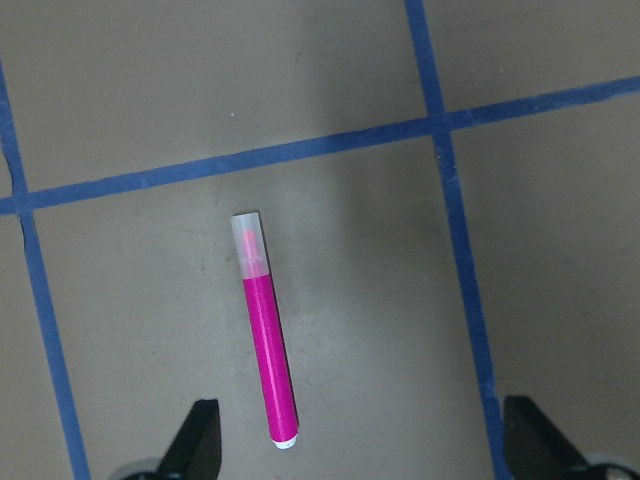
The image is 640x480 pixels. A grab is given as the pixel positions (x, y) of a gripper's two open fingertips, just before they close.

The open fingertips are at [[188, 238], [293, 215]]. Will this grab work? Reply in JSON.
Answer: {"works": false, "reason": "slips"}

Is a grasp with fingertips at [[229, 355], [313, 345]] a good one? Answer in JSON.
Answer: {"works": true}

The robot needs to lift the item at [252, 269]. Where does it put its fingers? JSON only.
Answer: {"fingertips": [[234, 334], [300, 323]]}

